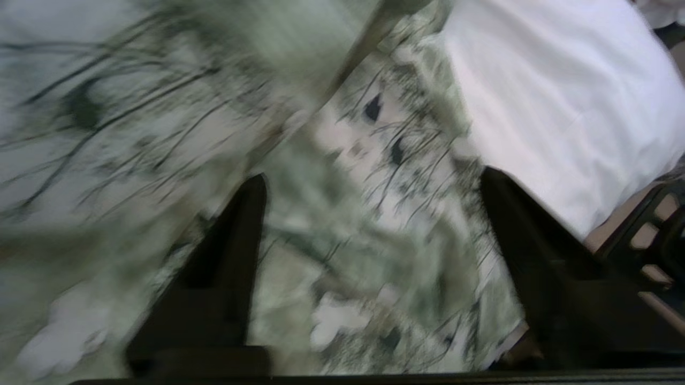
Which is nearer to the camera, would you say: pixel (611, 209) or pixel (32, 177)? pixel (32, 177)
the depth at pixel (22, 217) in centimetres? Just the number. 21.4
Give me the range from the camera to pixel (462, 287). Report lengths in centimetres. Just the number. 27.5
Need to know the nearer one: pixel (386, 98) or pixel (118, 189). pixel (118, 189)
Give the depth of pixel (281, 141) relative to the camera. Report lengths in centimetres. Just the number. 25.4
